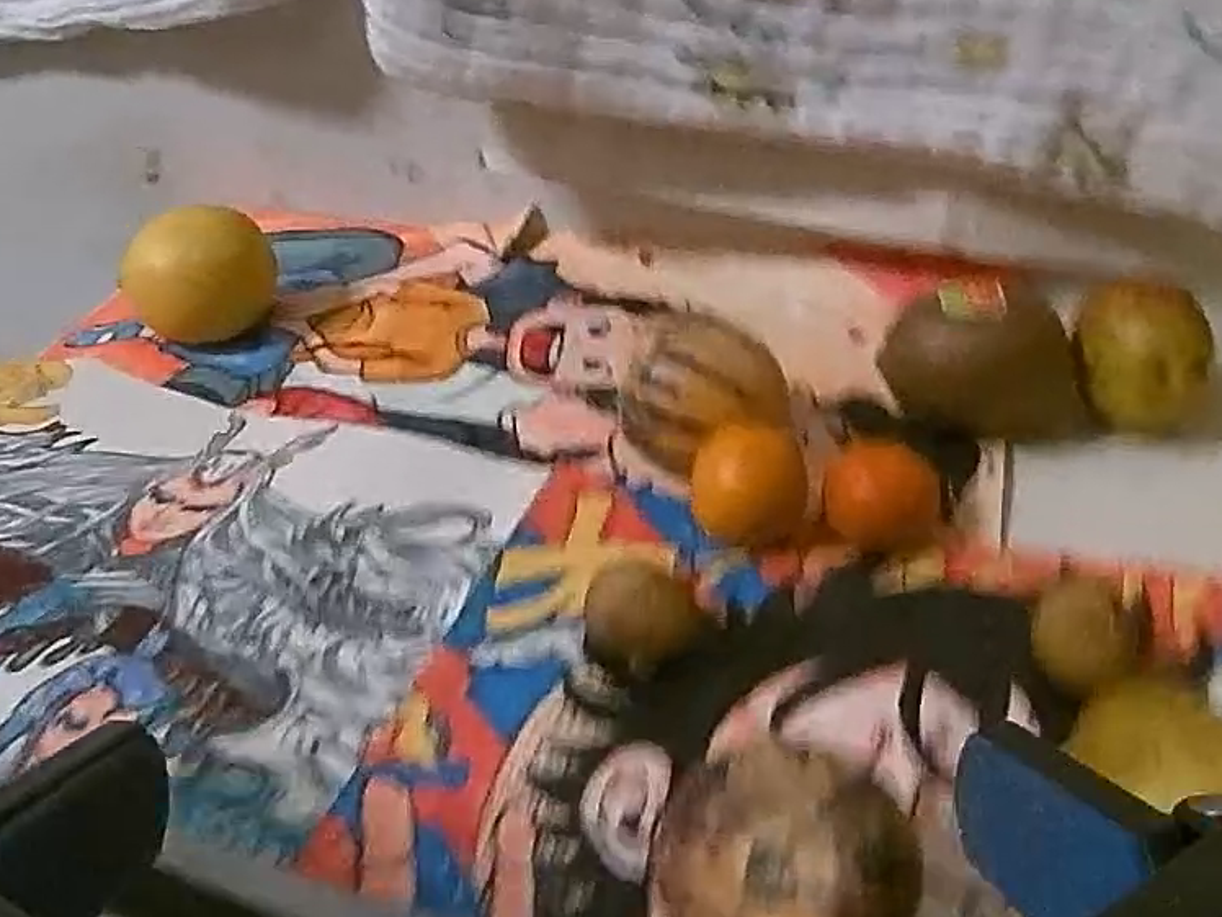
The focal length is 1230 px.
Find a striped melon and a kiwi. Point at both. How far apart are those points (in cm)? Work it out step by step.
Striped melon: at (696, 378), depth ~ 35.7 cm
Kiwi: at (977, 363), depth ~ 37.2 cm
Offset across the image ~ 9.2 cm
Depth offset = 37.2 - 35.7 = 1.5 cm
Total distance = sqrt(offset across the image**2 + depth offset**2) = sqrt(9.2**2 + 1.5**2) = 9.3 cm
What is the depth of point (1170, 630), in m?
0.300
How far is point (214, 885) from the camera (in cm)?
23.9
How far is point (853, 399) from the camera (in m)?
0.419
